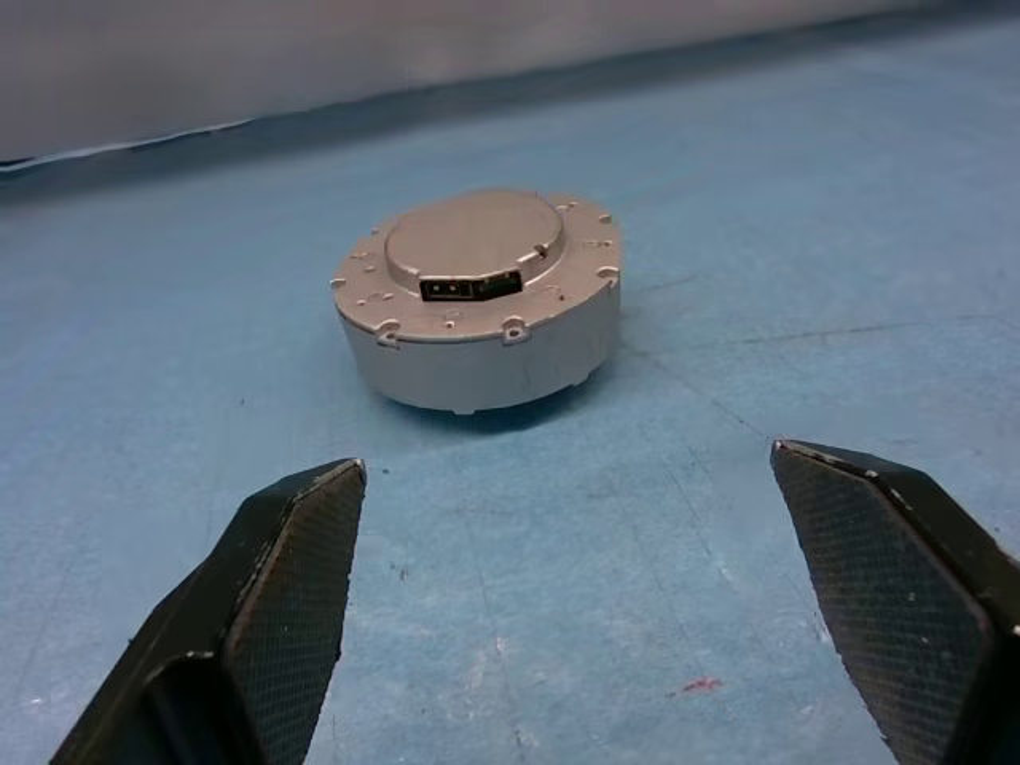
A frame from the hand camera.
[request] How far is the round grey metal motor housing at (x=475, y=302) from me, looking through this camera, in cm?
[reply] Roughly 19.2 centimetres.
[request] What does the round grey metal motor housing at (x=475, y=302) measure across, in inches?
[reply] Roughly 3.5 inches.
